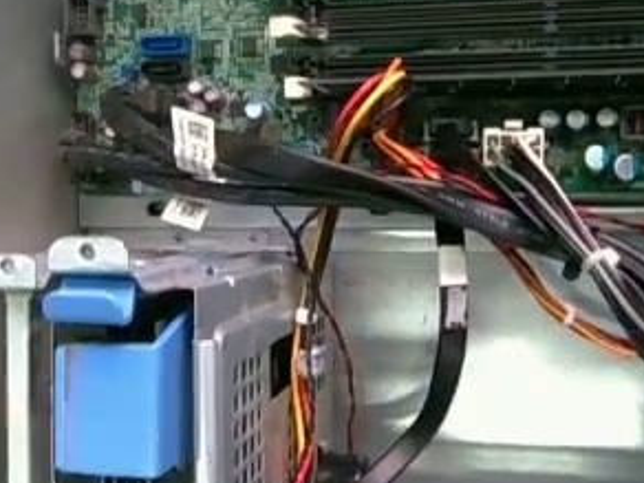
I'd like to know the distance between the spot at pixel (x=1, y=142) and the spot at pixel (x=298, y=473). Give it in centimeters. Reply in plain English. Measured point to point, the spot at pixel (x=1, y=142) and the spot at pixel (x=298, y=473) are 14.2 cm apart.
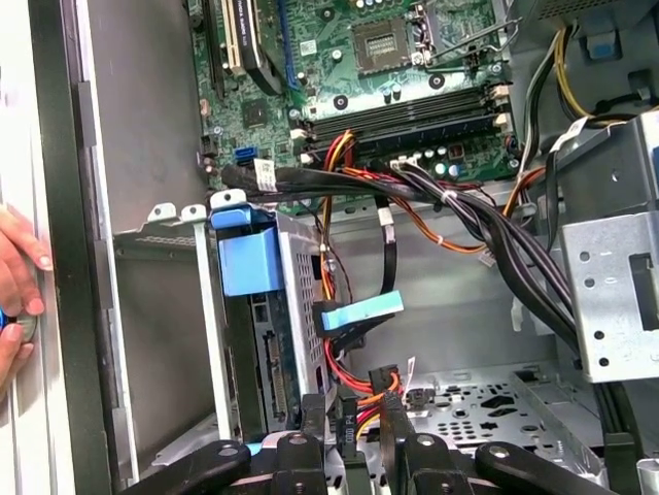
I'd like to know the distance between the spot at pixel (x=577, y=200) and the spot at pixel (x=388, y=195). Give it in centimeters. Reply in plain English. Measured point to point, the spot at pixel (x=577, y=200) and the spot at pixel (x=388, y=195) are 10.6 cm apart.
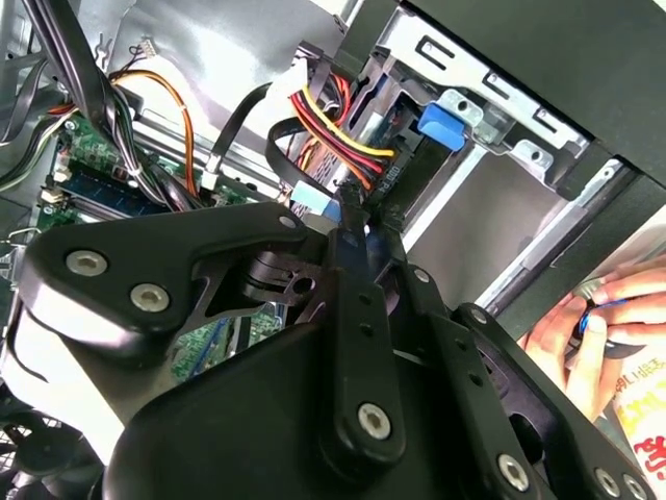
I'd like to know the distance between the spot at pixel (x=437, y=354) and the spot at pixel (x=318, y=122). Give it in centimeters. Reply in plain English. Measured point to point, the spot at pixel (x=437, y=354) and the spot at pixel (x=318, y=122) are 10.1 cm apart.
